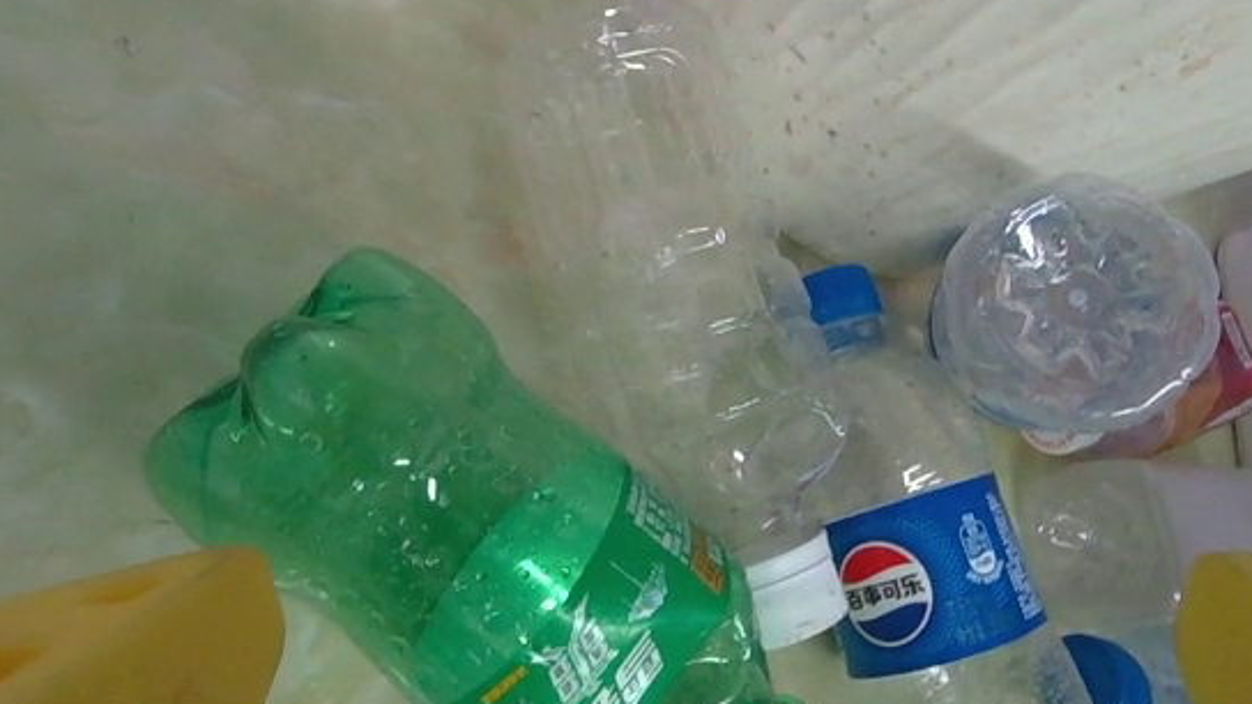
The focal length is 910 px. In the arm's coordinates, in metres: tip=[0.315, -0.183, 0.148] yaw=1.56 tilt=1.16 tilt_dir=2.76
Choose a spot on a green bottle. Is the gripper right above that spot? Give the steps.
Green bottle: pixel (498, 592)
Where the gripper would land: (426, 614)
Gap right in the image ≈ 0.010 m
Gap up in the image ≈ 0.004 m
Image right, in the arm's axes = (cos(yaw), sin(yaw)) = (cos(1.56), sin(1.56)) = (0.011, 1.000)
Image up, in the arm's axes = (-sin(yaw), cos(yaw)) = (-1.000, 0.011)
Move = gap right × image right + gap up × image up = 0.010 × (0.011, 1.000) + 0.004 × (-1.000, 0.011) = (-0.004, 0.010) m
Target = tip + move = (0.315, -0.183) + (-0.004, 0.010) = (0.311, -0.173) m
Length of the move = √((-0.004)² + 0.010²) = 0.011 m
Lined up (within 0.02 m)? 0.011 < 0.02, so yes
